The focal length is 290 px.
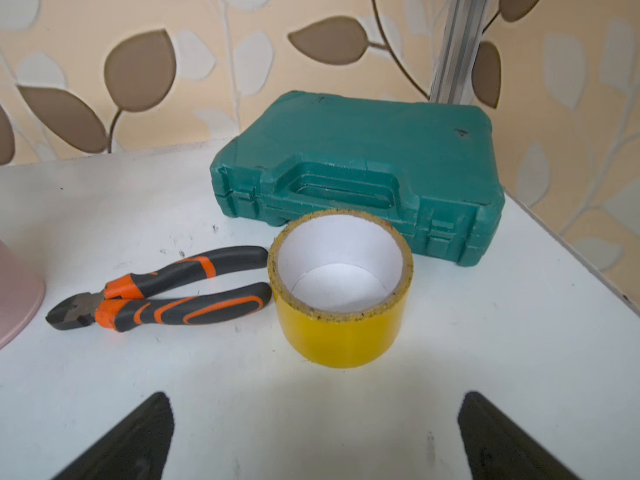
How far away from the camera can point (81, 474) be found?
0.064 meters

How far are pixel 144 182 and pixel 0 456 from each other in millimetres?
262

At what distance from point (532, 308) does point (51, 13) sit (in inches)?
21.66

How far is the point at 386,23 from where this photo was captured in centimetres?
40.7

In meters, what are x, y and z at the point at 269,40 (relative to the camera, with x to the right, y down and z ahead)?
(-0.067, -0.245, 0.388)

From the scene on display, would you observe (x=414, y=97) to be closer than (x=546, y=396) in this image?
No

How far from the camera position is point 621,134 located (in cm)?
26.0

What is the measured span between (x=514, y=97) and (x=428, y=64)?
0.447ft

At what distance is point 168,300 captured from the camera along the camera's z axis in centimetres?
19.9

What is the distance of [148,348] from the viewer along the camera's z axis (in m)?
0.194

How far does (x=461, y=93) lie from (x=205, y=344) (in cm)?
48.6

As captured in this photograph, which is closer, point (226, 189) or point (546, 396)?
point (546, 396)

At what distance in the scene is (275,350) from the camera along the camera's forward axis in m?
0.192

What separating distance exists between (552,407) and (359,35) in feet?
1.421

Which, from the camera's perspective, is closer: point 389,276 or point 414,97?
point 389,276

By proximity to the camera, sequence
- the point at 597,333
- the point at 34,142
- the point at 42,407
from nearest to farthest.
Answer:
1. the point at 42,407
2. the point at 597,333
3. the point at 34,142

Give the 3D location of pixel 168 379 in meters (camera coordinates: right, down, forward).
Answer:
(-0.095, 0.082, 0.180)

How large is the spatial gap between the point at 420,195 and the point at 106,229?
29.4cm

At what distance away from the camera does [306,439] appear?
156 mm

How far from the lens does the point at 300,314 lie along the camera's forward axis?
156 mm

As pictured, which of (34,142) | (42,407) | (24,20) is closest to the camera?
(42,407)

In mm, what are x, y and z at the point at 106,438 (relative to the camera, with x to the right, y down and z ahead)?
(-55, 47, 73)

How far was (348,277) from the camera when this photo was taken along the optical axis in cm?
22.9
